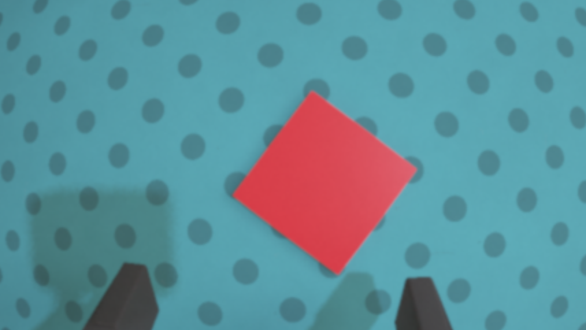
Q: Report the depth value at the tile at (325, 182). I need it in millimetres.
A: 152 mm.
Q: So how far away from us is the spot at pixel (457, 148) in this picture? I need it in millimetres.
A: 152 mm.
Q: The spot at pixel (327, 300) from the tile at (325, 182), distance? I need it in millimetres.
A: 48 mm.
Q: Camera-to-spot at pixel (154, 149) range? I need it in millimetres.
A: 160 mm.
